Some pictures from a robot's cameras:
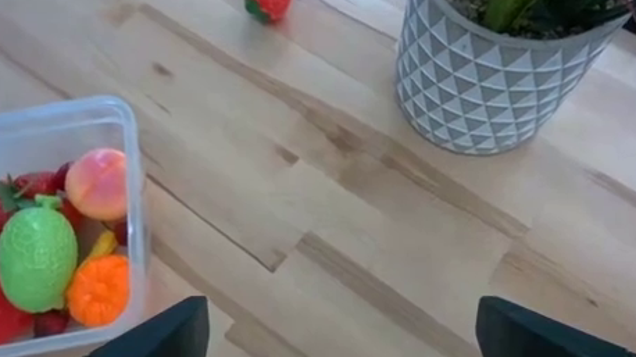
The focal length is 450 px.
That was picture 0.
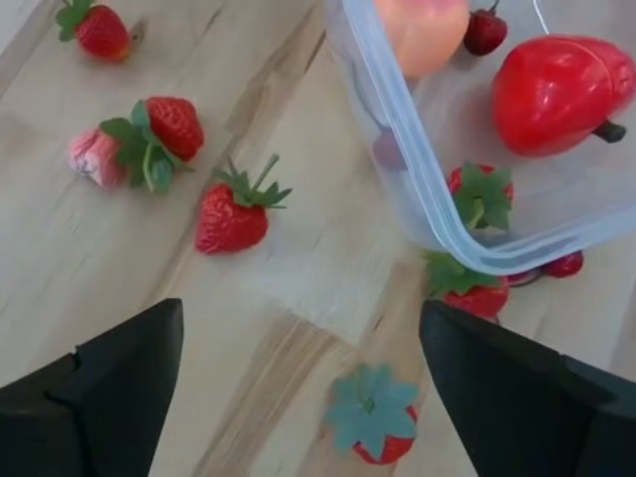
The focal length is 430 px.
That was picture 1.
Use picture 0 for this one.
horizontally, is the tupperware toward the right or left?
Left
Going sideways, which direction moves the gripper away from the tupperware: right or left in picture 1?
Left
